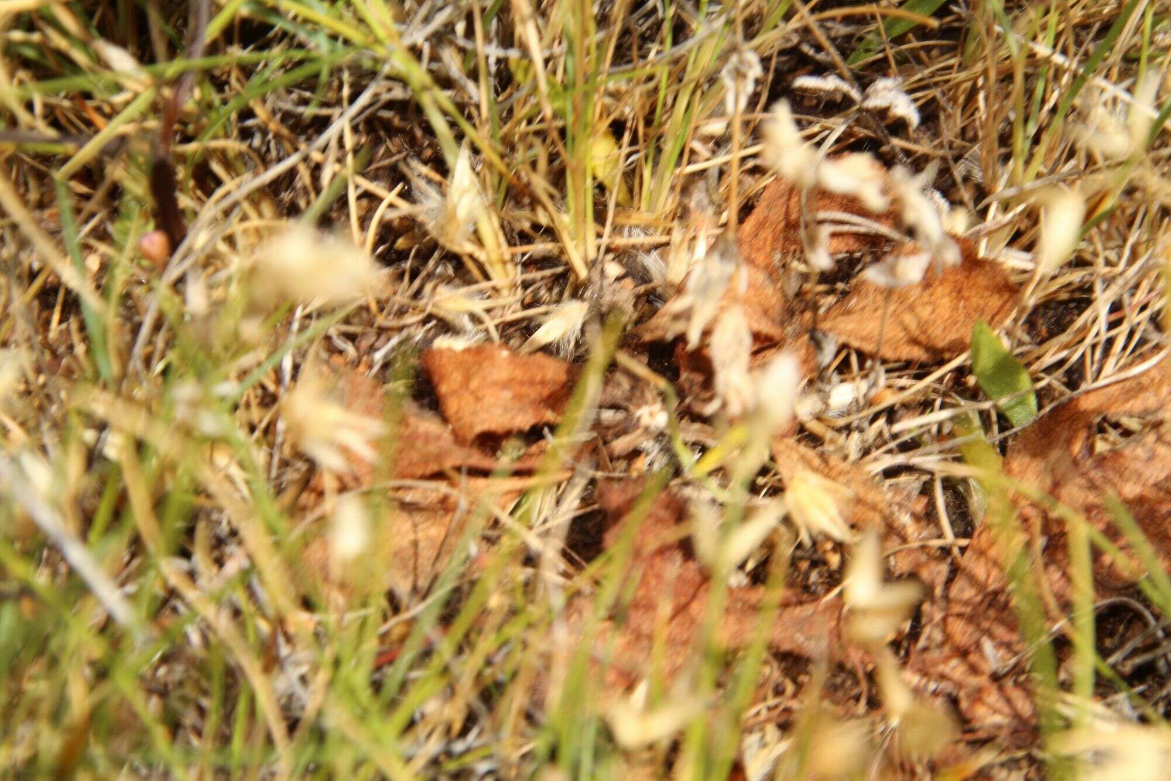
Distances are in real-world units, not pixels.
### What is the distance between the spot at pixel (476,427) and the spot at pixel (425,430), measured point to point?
0.009 meters

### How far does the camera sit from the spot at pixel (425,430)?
0.213 meters

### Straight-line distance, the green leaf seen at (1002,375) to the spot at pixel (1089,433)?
0.018 meters

